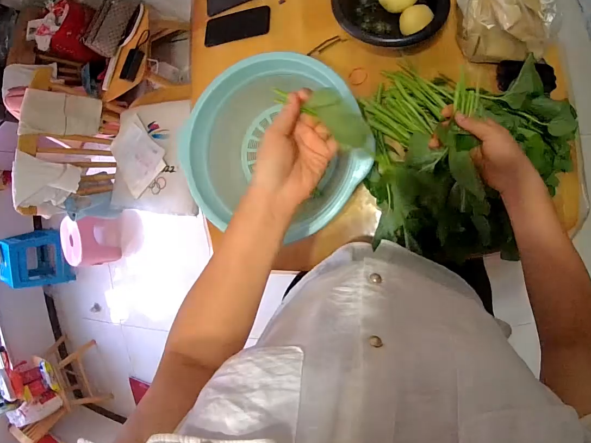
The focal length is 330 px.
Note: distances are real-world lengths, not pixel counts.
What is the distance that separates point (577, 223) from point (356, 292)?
0.51 m

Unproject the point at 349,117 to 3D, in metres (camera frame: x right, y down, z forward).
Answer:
(0.051, -0.101, 0.310)

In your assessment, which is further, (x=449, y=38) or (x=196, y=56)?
(x=196, y=56)

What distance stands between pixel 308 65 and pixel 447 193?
286 mm

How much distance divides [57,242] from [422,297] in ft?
7.86

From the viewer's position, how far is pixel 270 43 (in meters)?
0.62

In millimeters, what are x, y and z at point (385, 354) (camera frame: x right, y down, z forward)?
(58, 89, 204)

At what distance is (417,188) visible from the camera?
0.37 metres

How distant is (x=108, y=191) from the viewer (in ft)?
3.70

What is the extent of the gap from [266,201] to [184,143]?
318mm

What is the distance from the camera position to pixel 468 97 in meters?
0.36

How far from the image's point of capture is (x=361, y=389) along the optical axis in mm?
181

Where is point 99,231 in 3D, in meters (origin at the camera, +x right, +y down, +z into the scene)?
(-1.165, 0.061, 1.723)

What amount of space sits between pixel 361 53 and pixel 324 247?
37.8 centimetres

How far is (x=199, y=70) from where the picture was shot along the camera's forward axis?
672mm

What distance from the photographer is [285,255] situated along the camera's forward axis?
2.069 ft

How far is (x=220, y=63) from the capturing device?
65.6cm

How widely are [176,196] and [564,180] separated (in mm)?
1073

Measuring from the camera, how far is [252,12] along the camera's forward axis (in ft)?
2.07
